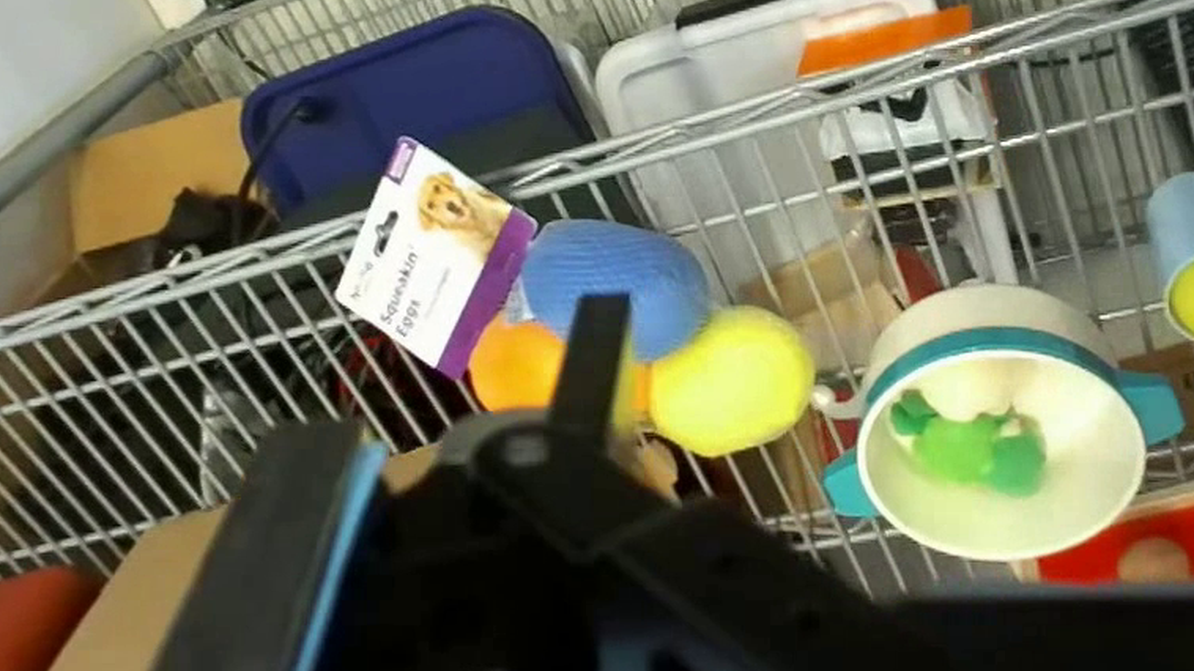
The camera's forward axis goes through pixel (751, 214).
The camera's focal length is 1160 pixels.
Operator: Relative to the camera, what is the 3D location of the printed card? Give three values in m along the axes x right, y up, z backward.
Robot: [-0.141, -0.022, -0.538]
